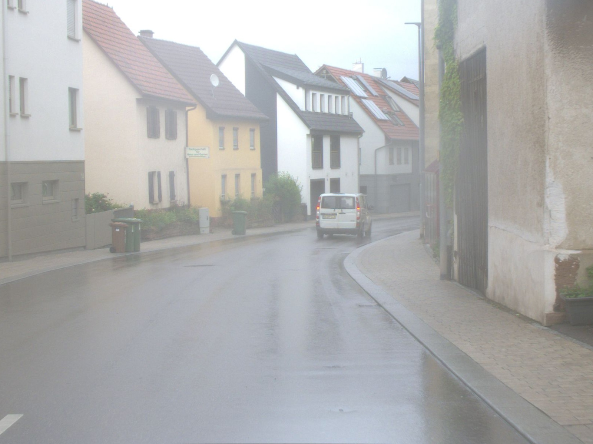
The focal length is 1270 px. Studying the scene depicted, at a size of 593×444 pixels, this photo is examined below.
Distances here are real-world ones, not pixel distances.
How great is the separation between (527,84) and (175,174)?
38.5m

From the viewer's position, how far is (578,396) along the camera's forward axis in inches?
386

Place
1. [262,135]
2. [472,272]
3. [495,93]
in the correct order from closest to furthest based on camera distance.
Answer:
[495,93], [472,272], [262,135]

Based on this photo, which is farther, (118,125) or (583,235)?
(118,125)

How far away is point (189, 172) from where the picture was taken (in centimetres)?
5653

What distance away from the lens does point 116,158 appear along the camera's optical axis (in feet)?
166

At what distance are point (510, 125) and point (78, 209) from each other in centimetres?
2339

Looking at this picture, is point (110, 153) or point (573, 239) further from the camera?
point (110, 153)

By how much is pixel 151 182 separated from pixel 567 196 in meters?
37.0

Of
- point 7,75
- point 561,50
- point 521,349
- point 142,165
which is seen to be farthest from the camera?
point 142,165

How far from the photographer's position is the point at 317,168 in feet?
257

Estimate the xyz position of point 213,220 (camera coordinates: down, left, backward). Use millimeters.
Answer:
(-71, 3661, -56057)

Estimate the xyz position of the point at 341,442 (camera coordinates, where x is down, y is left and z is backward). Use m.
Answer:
(1.42, -0.29, -8.22)

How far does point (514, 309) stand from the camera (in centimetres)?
1721

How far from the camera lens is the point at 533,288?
637 inches

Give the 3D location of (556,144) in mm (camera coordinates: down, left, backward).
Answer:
(-898, -3007, -14732)

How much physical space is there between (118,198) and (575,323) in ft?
121

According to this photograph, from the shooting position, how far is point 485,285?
2117cm

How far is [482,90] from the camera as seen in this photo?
20.7m

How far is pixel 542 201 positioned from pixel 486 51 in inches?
211

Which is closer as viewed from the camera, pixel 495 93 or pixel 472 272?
pixel 495 93

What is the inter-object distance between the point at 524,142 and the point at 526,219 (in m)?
1.03

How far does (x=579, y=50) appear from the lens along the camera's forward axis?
47.6 feet
